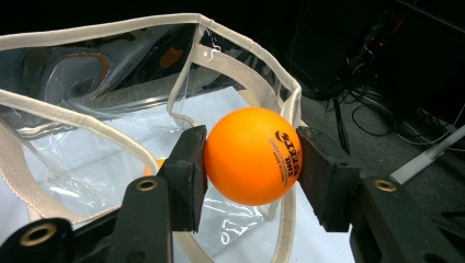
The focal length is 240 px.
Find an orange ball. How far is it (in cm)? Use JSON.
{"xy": [252, 156], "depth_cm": 8.2}
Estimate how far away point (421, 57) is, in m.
1.276
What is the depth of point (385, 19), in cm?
146.8
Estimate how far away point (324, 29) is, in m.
1.350
